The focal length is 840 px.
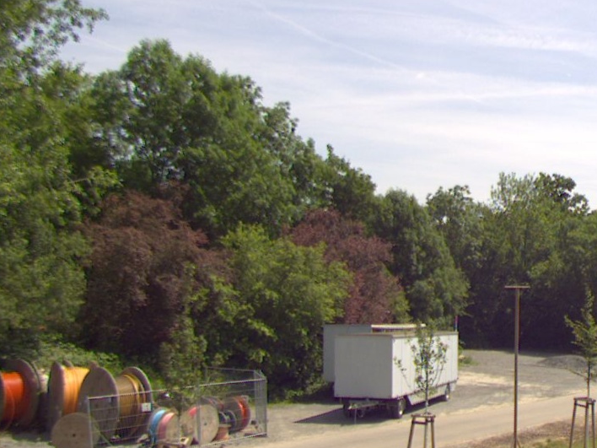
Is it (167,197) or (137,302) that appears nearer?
(137,302)

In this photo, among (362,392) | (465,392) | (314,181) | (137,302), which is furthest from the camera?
(314,181)

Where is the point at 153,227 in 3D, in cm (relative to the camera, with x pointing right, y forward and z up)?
(-625, 3967, -22)

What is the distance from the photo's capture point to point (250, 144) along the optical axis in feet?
158

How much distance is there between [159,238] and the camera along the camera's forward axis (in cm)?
3936

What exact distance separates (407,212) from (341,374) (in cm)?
3203

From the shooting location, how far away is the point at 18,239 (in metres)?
32.3

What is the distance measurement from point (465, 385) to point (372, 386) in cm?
1677

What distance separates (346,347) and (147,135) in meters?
23.3

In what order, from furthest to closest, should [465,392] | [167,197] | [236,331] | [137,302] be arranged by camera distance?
[167,197] > [465,392] > [236,331] > [137,302]

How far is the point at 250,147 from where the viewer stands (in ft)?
156

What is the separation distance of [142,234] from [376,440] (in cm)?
1562

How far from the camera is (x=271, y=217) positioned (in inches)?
1864

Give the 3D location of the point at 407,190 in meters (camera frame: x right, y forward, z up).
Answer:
(8.55, 65.61, 2.56)

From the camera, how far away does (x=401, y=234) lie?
62840 millimetres

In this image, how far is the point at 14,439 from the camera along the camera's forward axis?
2848cm

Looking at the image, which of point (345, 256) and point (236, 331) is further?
point (345, 256)

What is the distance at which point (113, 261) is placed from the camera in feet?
123

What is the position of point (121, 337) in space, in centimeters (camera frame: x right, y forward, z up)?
(-809, 4135, -518)

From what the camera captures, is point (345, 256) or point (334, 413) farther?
point (345, 256)

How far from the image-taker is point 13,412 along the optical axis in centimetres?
2969

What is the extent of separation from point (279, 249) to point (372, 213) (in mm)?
15925

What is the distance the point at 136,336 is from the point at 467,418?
1470cm
